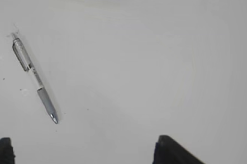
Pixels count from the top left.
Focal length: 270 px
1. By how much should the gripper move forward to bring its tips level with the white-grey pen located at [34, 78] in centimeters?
27.0 centimeters
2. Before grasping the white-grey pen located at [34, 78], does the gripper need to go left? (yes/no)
yes
